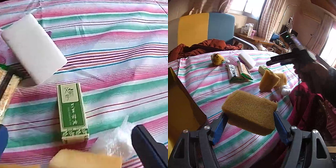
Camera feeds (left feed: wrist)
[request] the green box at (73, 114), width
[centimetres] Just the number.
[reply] 3.1
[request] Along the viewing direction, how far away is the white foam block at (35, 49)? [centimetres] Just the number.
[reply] 22.3
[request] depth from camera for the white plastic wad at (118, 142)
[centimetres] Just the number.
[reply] 15.7
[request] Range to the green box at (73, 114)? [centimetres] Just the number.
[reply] 18.3
